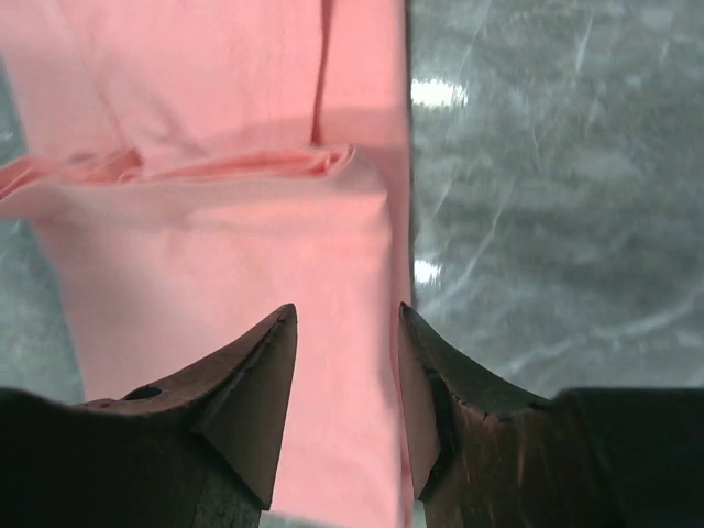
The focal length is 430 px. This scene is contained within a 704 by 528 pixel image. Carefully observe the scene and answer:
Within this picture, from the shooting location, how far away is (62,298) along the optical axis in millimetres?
277

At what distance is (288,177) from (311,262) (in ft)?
0.18

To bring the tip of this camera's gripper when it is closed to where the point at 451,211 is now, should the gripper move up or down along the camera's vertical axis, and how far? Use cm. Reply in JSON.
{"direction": "up", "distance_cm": 4.0}

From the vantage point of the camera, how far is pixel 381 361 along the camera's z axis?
205mm

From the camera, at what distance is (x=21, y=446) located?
3.6 centimetres

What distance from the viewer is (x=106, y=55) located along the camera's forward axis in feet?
0.72

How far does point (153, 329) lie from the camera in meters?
0.26

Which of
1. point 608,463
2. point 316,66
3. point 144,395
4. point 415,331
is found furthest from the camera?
point 316,66

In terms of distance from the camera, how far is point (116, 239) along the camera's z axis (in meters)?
0.24

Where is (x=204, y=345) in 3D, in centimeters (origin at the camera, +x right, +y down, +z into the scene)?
(-9.0, 4.9, 24.8)

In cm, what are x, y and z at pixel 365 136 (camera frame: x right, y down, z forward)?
(0.2, -5.3, 18.4)

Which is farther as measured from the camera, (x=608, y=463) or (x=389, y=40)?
(x=389, y=40)

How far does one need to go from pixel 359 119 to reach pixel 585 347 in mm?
135

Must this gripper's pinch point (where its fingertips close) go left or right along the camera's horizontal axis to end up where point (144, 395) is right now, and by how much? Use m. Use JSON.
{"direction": "left", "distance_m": 0.032}

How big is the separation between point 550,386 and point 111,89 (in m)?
0.26

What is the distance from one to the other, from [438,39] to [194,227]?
143mm

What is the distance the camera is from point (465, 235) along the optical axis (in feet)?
0.60

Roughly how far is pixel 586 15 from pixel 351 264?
0.416 ft

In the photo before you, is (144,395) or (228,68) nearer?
(144,395)

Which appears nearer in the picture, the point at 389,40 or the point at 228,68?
the point at 389,40

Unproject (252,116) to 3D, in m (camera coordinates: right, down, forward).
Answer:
(-0.050, -0.068, 0.201)

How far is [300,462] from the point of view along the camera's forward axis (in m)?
0.24

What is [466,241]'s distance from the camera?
0.18 m

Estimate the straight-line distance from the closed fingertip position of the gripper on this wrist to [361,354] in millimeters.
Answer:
64

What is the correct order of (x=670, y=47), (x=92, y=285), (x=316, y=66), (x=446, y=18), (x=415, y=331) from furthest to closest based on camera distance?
1. (x=92, y=285)
2. (x=316, y=66)
3. (x=446, y=18)
4. (x=670, y=47)
5. (x=415, y=331)

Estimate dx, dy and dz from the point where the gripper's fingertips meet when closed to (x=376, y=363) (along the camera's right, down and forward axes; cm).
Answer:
(1.3, 3.0, 5.6)

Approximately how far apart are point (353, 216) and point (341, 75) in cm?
5.9
